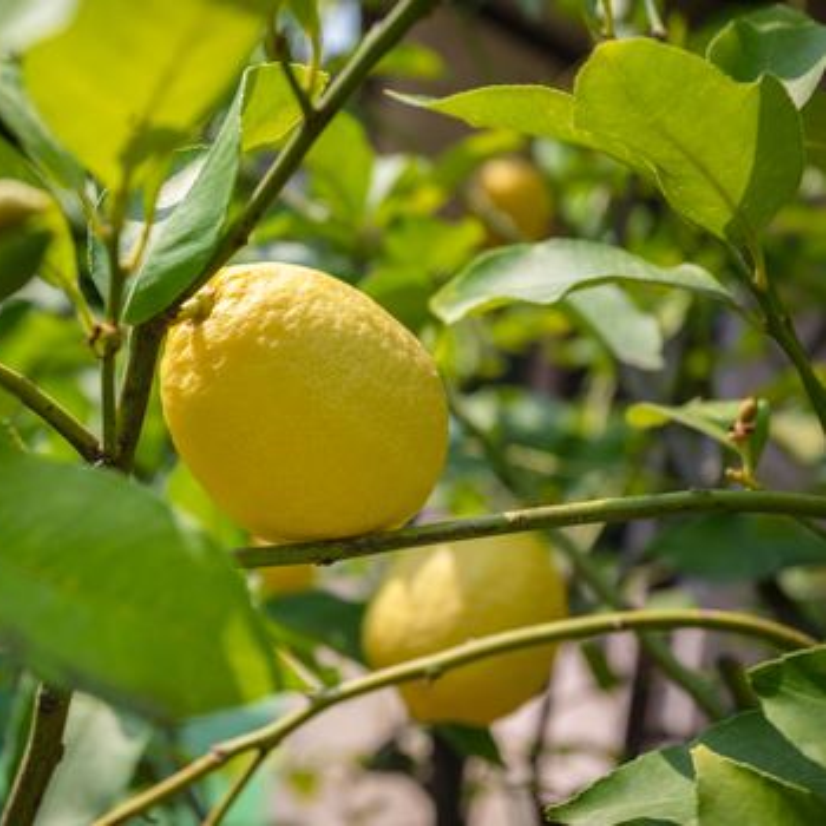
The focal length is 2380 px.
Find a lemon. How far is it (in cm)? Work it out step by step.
Location: (303, 404)
Opposite edges: (185, 307), (421, 503)
Apparent size = √((421 - 185)² + (503 - 307)²) = 307 px
Actual size ≈ 8.3 cm
Depth = focal length × actual size / apparent size = 2380 × 8.3 / 307 = 64.3 cm
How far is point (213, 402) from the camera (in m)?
0.64
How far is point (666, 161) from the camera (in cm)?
68.0
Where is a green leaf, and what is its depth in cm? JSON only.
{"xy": [60, 569], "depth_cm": 50.3}
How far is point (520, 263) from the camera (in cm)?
78.9
